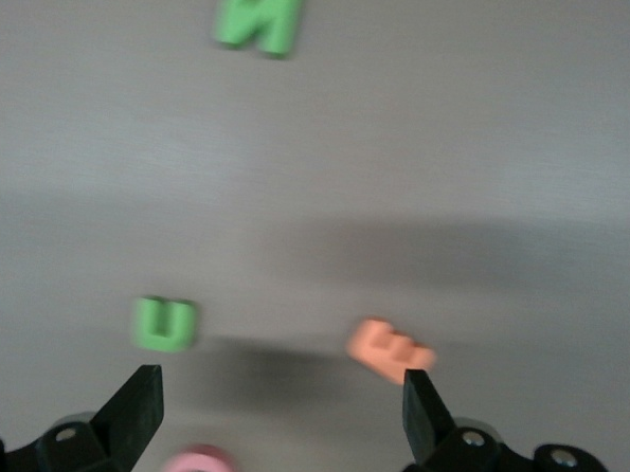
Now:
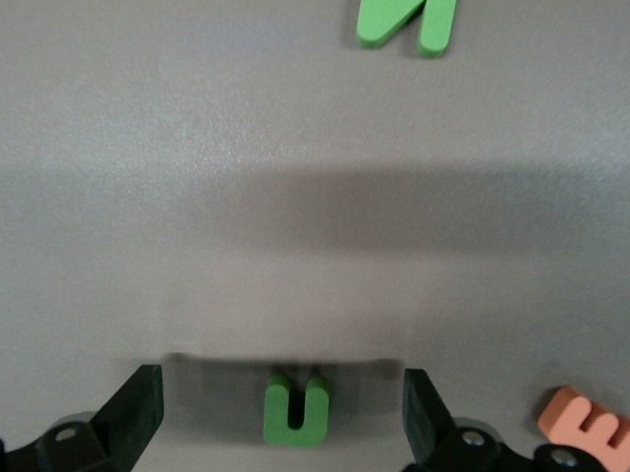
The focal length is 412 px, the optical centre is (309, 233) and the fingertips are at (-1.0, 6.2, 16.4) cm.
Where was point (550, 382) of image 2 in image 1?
[362, 312]
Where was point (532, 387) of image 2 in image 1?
[347, 316]
